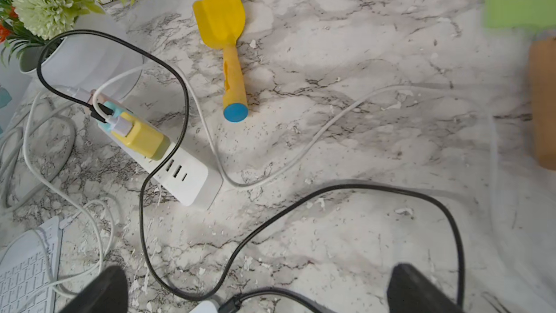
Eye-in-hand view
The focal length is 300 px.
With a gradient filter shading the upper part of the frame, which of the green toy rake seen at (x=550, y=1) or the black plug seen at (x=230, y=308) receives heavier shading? The green toy rake
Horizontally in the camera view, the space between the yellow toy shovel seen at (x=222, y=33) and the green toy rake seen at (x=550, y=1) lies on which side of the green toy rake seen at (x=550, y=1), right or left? Left
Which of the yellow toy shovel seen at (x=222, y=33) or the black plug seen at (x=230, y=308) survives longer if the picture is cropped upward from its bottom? The yellow toy shovel
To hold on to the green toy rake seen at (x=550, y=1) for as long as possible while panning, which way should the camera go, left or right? Right
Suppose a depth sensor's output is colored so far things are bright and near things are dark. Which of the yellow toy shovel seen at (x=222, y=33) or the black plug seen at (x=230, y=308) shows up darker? The black plug
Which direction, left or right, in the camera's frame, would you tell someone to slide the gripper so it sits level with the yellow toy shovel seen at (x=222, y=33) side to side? Left
